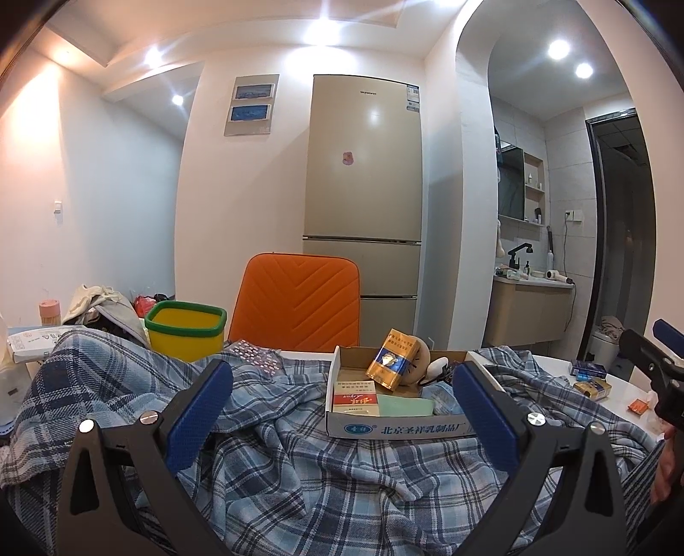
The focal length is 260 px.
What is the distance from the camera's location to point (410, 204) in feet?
3.574

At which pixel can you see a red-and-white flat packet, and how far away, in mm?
(355, 396), 314 mm

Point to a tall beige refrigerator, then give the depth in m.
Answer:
(364, 188), 1.060 m

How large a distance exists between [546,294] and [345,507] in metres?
1.723

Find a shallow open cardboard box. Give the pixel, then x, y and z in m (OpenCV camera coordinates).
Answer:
(398, 428), at (0.064, 0.159, 0.258)

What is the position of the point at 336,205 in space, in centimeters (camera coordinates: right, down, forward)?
(-1.9, -33.6, 106.3)

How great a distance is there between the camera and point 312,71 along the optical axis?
1.366 m

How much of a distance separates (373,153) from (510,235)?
4.319 feet

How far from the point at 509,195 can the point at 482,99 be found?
2.521 feet

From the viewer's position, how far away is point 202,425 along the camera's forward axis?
0.076m

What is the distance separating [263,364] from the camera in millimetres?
404

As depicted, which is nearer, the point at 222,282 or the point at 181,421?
the point at 181,421

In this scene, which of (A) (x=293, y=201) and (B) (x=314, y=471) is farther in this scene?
(A) (x=293, y=201)

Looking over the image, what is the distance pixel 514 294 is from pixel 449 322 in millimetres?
436

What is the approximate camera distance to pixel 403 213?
109.4 cm

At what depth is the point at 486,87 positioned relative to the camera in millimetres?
1054

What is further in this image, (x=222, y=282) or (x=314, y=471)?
(x=222, y=282)

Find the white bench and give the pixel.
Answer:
(616,381)

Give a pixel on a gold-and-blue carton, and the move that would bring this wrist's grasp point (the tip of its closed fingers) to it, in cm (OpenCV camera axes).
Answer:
[391,359], offset (7.8, 7.8, 25.2)

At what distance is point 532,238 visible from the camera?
1.689m

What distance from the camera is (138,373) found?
14.0 centimetres

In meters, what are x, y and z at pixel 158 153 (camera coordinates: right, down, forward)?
(-2.310, -1.675, 2.420)
